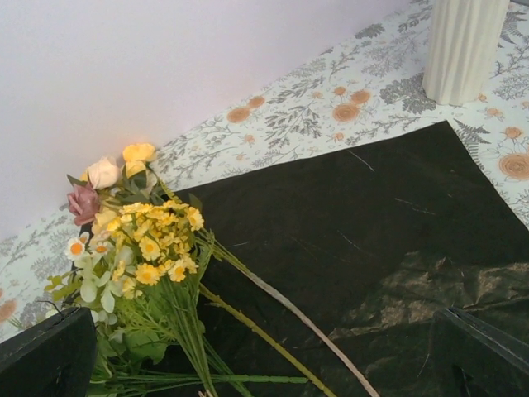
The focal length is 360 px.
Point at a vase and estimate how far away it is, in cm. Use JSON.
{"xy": [465, 20], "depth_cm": 41.4}
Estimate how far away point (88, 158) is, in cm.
56.8
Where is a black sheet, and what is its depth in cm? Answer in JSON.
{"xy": [375, 227], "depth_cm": 42.1}
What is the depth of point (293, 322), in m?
0.379
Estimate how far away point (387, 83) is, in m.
0.571
